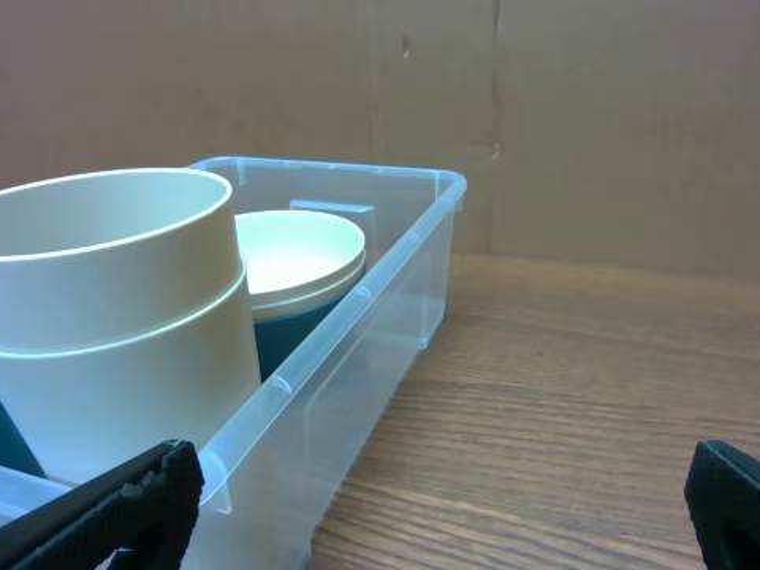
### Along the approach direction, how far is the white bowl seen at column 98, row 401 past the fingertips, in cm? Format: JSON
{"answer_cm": 5.5}

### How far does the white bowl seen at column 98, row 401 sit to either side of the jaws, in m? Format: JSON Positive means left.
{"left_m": 0.104}

